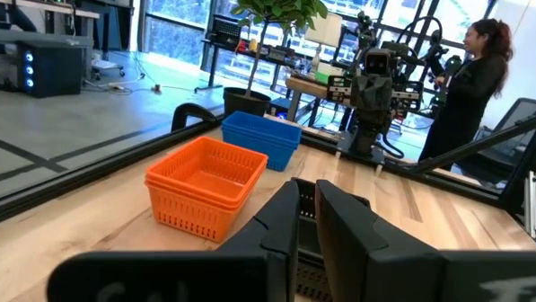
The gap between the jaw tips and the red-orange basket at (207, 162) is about 0.377 m.
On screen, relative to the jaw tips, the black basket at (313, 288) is lower.
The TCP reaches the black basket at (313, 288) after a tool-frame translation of 0.024 m right, 0.180 m down and 0.126 m forward.
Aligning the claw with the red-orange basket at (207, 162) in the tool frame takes 0.126 m left and 0.132 m down.
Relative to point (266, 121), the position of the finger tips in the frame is lower.
